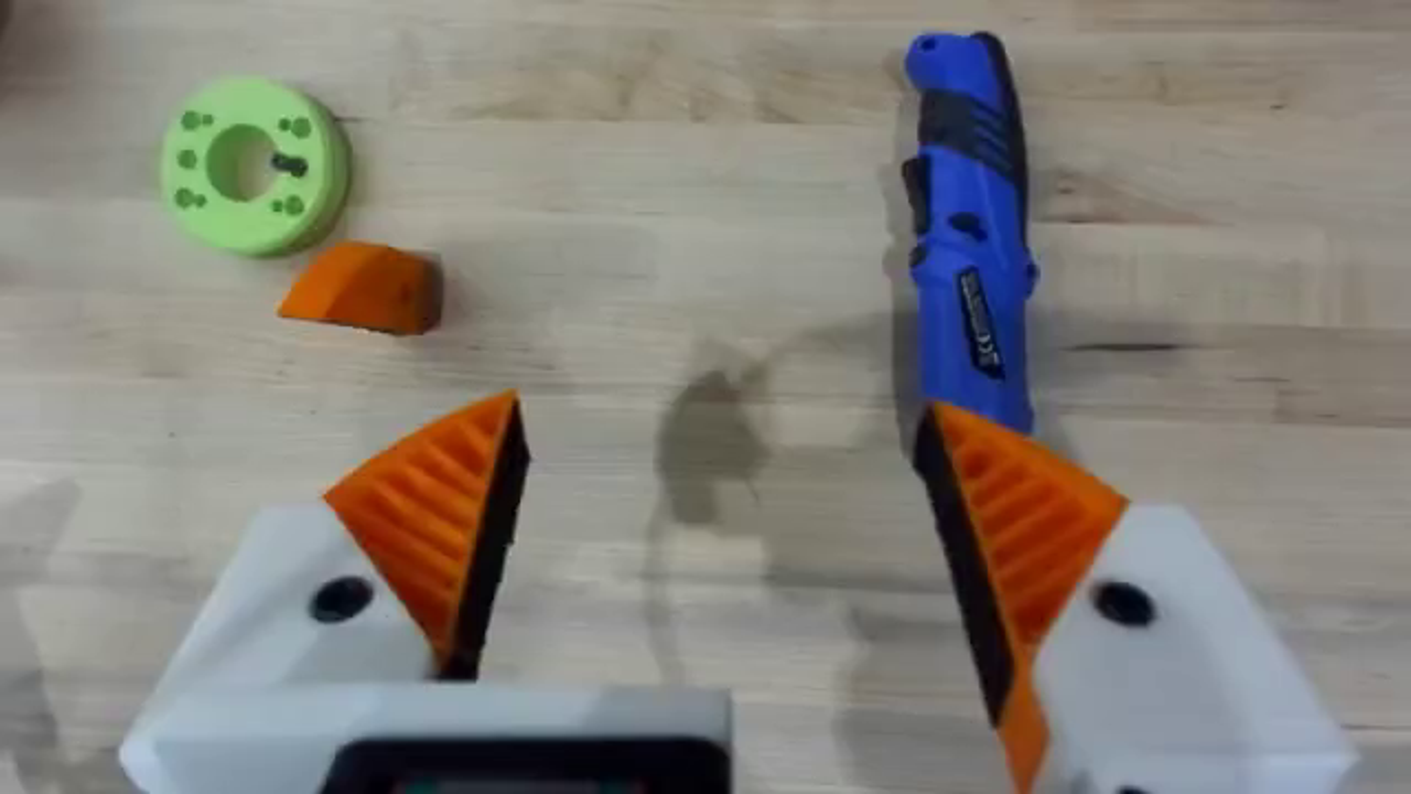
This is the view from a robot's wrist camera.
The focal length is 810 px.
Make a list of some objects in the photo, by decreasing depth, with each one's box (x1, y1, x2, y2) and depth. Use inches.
- green plastic ring: [161, 77, 348, 256], 15.6 in
- blue cordless screwdriver: [902, 33, 1038, 434], 13.6 in
- orange plastic piece: [278, 243, 441, 335], 13.6 in

